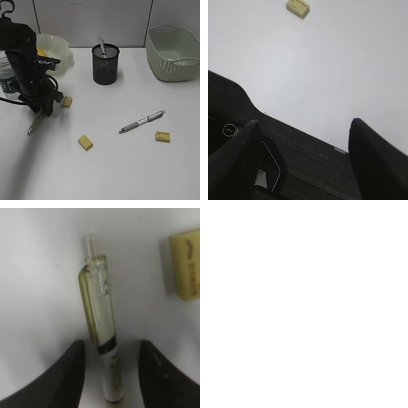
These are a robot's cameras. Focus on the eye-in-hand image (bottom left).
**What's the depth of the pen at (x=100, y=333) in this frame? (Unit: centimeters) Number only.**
11.3

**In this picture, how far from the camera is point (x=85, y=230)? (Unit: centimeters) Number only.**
10.1

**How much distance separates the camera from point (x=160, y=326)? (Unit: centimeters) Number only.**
11.8

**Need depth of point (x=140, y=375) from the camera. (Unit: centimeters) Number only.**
11.3

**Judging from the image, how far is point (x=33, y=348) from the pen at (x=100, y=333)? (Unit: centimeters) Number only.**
4.2

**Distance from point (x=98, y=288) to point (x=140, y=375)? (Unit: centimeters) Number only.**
5.3

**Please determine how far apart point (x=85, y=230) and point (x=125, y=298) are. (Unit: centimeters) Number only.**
4.1

